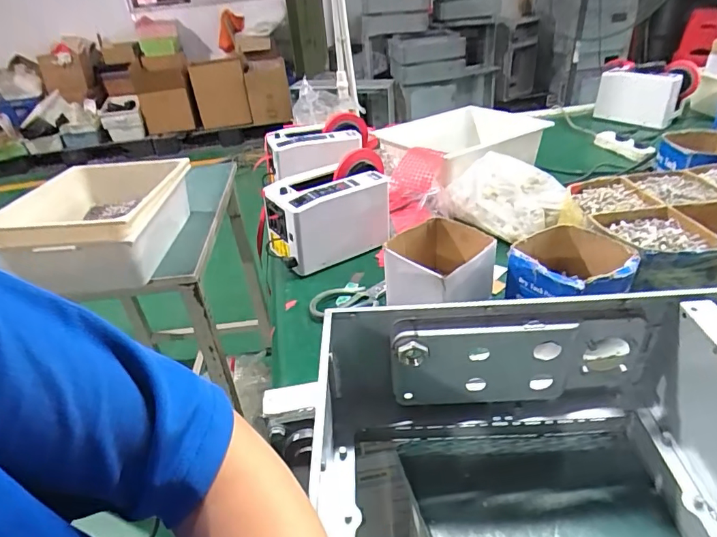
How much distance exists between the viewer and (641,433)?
0.56 m

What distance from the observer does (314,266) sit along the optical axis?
893 mm

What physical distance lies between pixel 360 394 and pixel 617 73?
1.43 metres

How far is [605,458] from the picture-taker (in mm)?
566

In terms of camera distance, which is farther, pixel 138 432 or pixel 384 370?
pixel 384 370

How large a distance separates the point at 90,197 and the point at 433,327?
100.4 cm

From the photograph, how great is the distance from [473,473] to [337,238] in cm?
48.3

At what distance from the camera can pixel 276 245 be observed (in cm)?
91.0

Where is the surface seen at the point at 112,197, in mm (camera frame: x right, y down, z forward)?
(-582, -168, 1133)

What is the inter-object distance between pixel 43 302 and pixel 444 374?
37.5cm

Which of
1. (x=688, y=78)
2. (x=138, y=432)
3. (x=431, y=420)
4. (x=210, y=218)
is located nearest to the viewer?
(x=138, y=432)

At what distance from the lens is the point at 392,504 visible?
0.77m

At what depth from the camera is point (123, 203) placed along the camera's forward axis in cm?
111.9

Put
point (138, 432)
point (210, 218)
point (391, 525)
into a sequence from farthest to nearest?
point (210, 218)
point (391, 525)
point (138, 432)

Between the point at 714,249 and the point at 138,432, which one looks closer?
the point at 138,432

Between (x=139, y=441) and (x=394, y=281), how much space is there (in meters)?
0.50

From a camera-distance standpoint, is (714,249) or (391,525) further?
(391,525)

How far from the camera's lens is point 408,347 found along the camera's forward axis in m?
0.48

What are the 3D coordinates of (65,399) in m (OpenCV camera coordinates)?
(-0.129, 0.057, 0.211)

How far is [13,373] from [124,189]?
102.9cm

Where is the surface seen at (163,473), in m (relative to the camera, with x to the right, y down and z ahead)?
(-0.099, 0.104, 0.243)

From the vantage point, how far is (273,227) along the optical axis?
91.6 centimetres

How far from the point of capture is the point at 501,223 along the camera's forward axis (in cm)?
90.9
